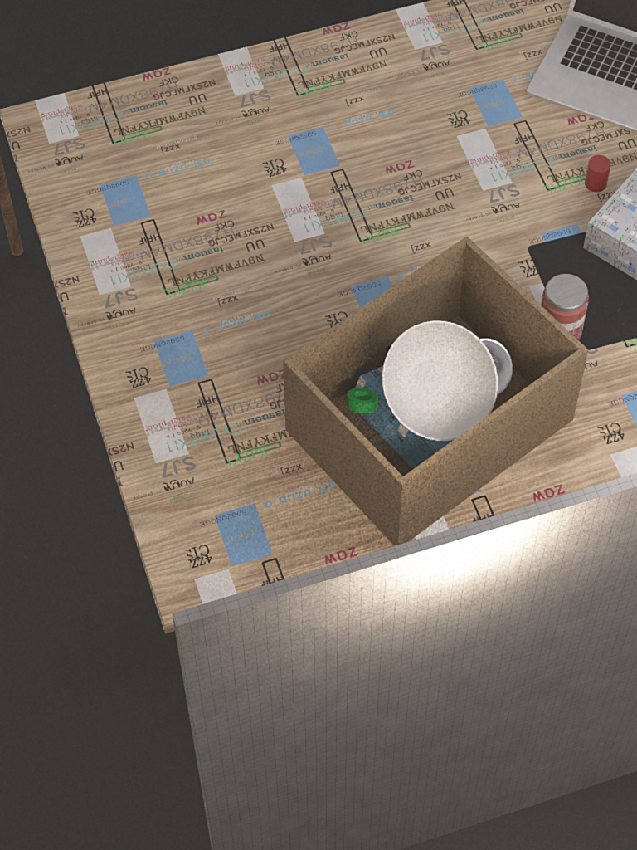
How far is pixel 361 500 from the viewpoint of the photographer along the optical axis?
10.104 ft

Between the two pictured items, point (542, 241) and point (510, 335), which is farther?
point (542, 241)

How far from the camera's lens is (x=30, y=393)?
422.5 cm

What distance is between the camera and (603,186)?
3.448m

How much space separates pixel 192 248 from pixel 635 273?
0.812 m

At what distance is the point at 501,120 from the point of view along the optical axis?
3550mm

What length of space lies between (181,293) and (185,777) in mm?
1037

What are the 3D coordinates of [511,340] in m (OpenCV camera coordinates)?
(0.335, -0.146, 3.197)

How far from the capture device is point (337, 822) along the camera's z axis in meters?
3.401

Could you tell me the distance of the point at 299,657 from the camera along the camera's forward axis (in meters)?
2.714

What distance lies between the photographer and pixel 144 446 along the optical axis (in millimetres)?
3176

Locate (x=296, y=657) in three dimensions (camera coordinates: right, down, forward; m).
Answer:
(-0.032, 0.341, 2.711)

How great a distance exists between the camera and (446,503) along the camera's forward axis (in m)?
3.072

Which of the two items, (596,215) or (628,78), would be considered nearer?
(596,215)

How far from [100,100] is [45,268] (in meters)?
0.895

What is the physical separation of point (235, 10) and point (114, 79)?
386mm

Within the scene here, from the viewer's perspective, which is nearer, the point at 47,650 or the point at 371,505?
the point at 371,505
